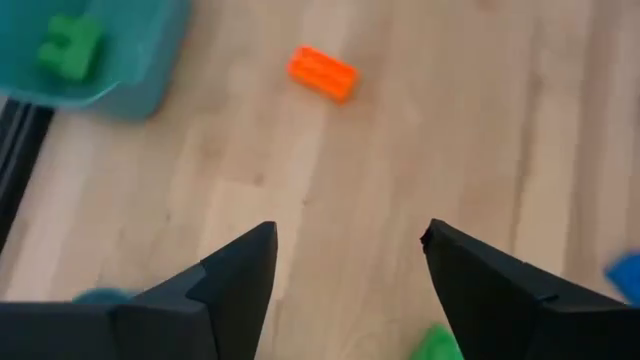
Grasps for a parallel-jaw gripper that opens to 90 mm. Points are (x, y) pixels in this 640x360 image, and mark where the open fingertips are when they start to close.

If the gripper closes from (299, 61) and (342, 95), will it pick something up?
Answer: No

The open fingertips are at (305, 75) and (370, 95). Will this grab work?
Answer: No

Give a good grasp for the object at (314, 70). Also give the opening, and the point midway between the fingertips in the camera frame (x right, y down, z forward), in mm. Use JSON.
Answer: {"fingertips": [[309, 101], [336, 56]], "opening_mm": 54, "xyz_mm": [0, -105, 324]}

